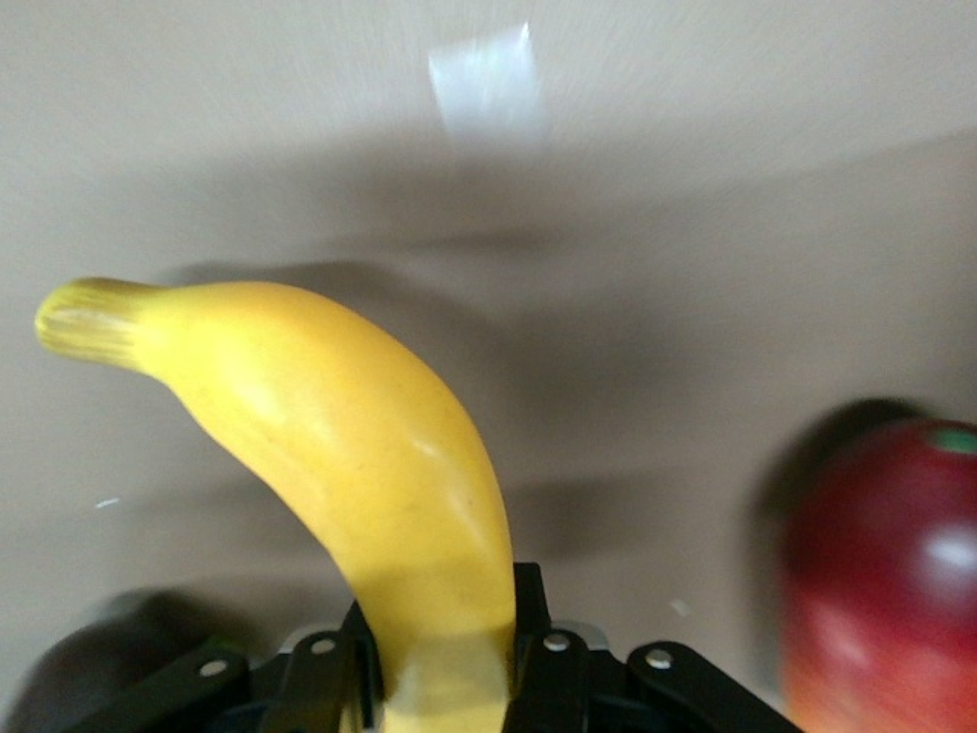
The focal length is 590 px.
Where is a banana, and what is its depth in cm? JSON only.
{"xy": [310, 393], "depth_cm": 10.1}
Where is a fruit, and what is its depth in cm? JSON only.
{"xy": [880, 548], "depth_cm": 14.2}
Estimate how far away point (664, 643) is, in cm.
11.2
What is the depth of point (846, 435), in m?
0.175
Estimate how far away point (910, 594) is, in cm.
13.7
